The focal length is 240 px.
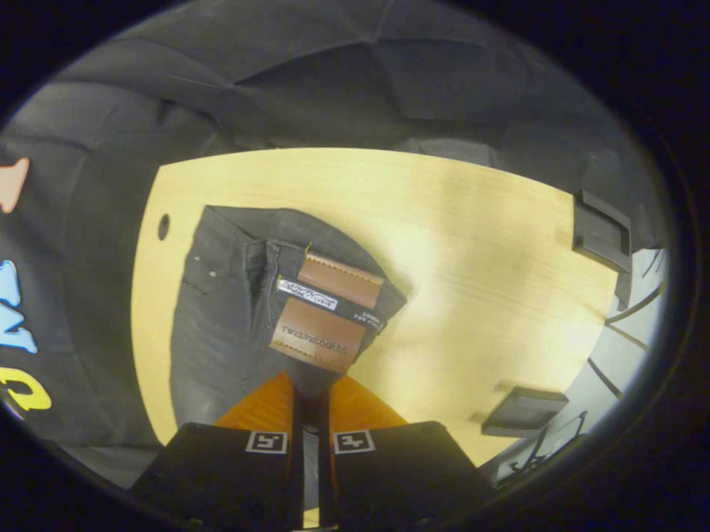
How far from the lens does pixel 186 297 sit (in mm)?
233

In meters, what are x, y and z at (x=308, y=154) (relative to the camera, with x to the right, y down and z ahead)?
(-0.042, -0.128, 0.212)

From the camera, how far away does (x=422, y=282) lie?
177mm

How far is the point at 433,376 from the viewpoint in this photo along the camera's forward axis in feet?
0.542

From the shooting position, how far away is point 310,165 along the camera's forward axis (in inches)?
8.25

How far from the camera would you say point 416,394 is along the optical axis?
0.544 ft

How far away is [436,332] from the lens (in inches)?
6.69

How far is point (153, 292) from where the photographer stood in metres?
0.274

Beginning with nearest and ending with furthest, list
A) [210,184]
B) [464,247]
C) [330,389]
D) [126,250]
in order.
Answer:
[330,389] → [464,247] → [210,184] → [126,250]

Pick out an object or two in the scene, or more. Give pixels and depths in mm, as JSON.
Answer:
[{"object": "jeans", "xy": [215, 318], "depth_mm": 213}]

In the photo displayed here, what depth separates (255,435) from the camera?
0.054m

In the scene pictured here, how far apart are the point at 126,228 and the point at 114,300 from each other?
244 millimetres

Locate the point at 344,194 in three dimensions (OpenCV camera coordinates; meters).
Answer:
(-0.008, -0.071, 0.199)

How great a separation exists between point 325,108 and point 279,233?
537mm

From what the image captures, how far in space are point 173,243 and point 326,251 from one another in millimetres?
245

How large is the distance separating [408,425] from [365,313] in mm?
71

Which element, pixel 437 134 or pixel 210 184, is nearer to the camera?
pixel 210 184

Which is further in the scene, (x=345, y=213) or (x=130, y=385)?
(x=130, y=385)
